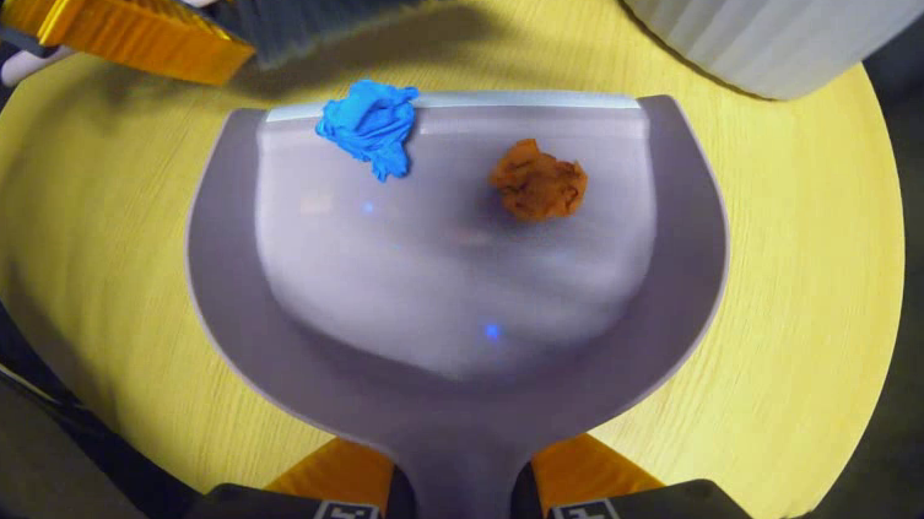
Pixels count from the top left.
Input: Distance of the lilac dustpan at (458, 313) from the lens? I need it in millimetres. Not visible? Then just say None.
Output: 161 millimeters.
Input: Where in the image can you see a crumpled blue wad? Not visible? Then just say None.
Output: (372, 126)
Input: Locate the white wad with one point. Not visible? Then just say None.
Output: None
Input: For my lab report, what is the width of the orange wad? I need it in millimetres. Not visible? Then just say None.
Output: 40 millimeters.
